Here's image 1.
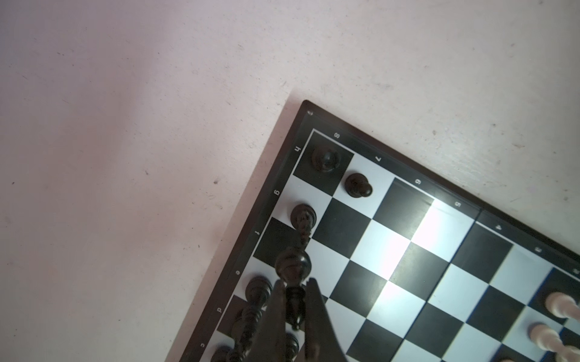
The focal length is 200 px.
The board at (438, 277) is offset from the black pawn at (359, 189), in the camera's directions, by 6.3 centimetres to the right, 6.0 centimetres down and 2.0 centimetres forward.
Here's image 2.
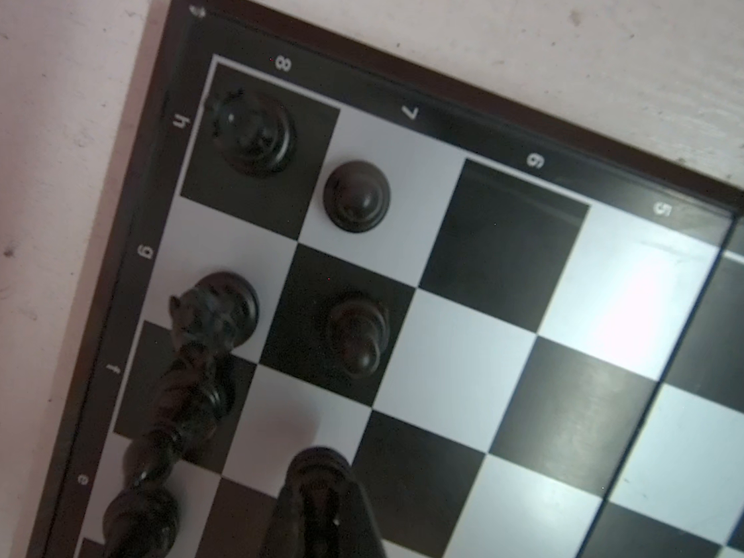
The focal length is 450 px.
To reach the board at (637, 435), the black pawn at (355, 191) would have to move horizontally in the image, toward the right.
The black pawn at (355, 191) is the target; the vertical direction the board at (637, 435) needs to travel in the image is up.
